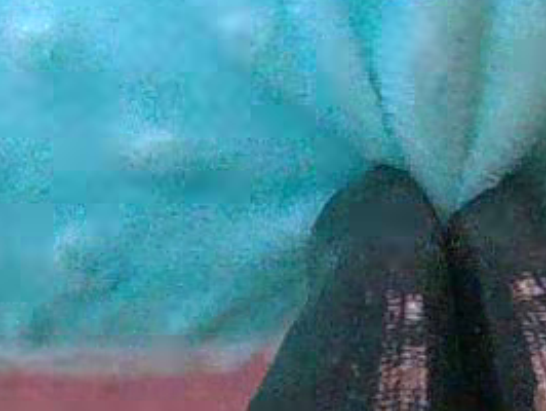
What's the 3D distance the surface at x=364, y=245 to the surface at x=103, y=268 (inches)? 1.9 inches.
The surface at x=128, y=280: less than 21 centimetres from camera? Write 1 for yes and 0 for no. 1
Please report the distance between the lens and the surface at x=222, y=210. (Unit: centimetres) 10.7 centimetres.
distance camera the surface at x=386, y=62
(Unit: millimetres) 89 millimetres.
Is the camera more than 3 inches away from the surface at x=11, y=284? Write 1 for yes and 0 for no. 1
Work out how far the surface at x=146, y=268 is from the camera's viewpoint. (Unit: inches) 4.4 inches.
